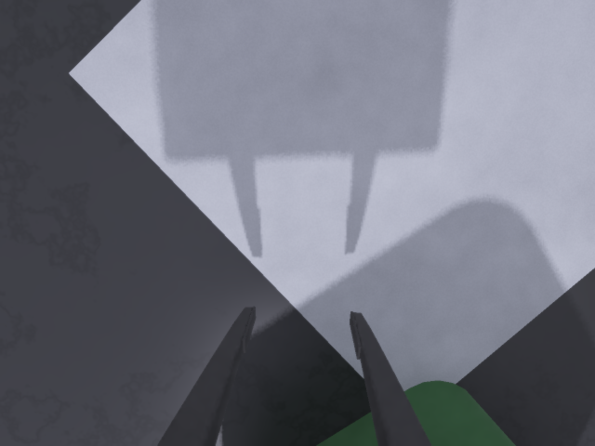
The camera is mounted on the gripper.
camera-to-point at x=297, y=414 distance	0.14 m
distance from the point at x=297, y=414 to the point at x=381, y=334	0.06 m
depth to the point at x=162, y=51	0.12 m
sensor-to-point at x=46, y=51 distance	0.12 m
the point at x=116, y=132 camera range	0.12 m
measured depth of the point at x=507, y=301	0.14 m
